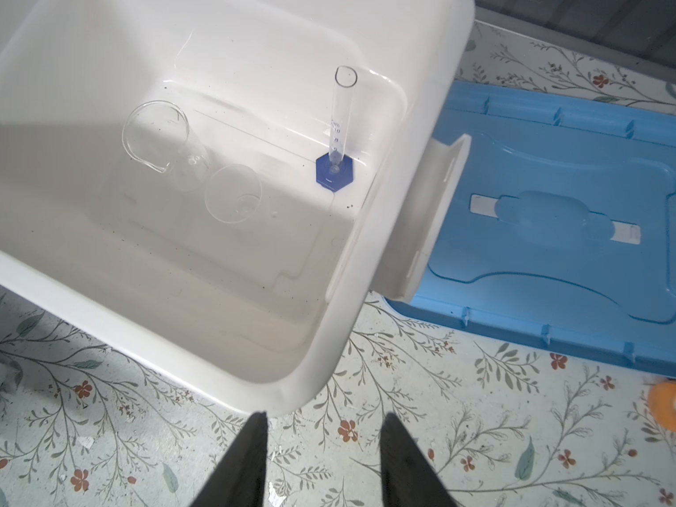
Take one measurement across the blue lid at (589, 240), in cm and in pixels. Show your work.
Real span ≈ 25.0 cm
Opposite edges: (566, 354), (618, 106)
Span in the image = √((618 - 566)² + (354 - 106)²) = 253 px
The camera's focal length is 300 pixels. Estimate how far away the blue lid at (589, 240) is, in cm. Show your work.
Depth = focal length × real span / span in the image = 300 × 25.0 / 253 = 29.6 cm
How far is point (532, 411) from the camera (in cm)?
27.2
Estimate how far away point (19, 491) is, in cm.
27.4
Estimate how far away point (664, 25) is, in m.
0.329
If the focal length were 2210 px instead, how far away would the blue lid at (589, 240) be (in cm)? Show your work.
Depth = focal length × real span / span in the image = 2210 × 25.0 / 253 = 218.4 cm
